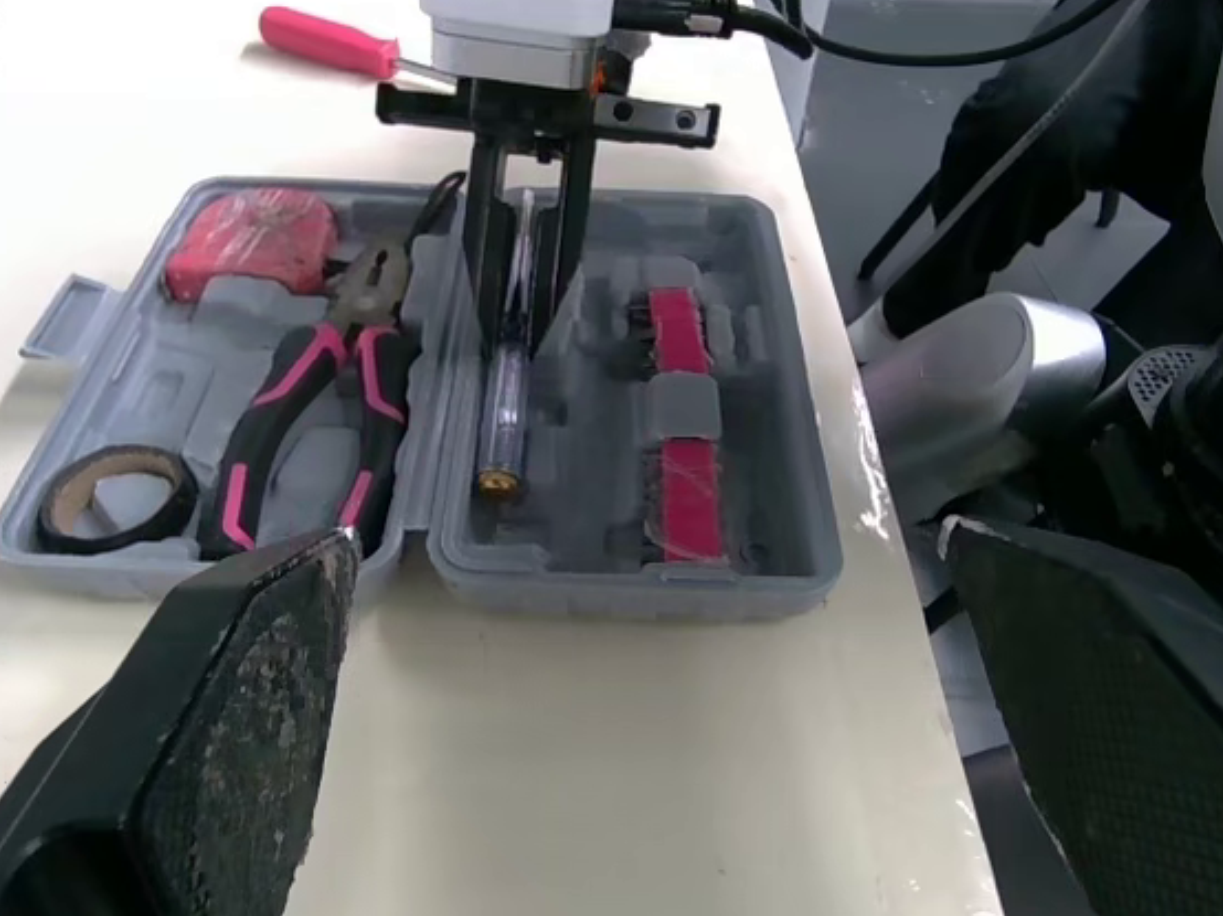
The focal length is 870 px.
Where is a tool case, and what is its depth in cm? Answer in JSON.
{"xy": [780, 378], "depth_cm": 29.0}
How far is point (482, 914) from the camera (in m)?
0.207
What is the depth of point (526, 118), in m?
0.252
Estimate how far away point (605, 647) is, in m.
0.251
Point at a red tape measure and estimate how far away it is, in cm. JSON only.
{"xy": [250, 241], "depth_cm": 32.6}
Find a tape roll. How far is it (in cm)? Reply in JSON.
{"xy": [122, 495], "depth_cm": 26.6}
